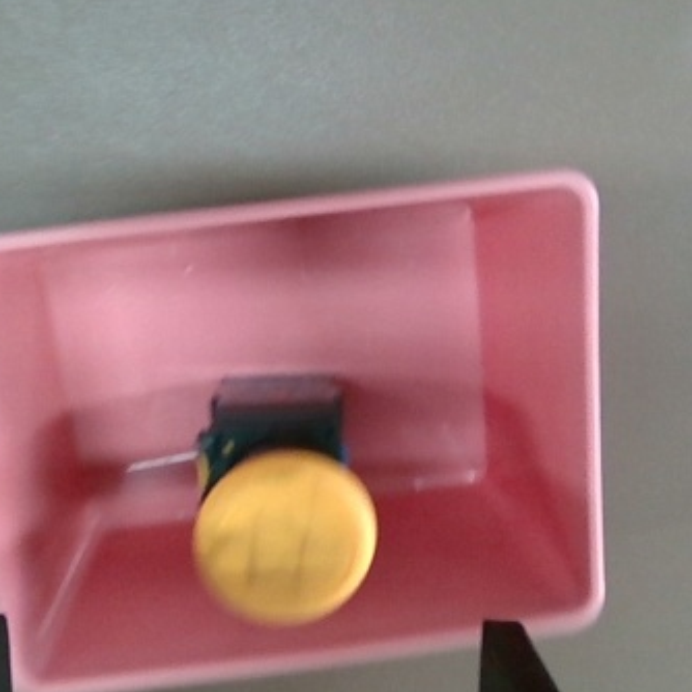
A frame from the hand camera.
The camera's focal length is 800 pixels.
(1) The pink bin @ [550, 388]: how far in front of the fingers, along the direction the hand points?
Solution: ~4.4 centimetres
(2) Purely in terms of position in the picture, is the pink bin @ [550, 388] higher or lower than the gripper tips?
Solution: higher
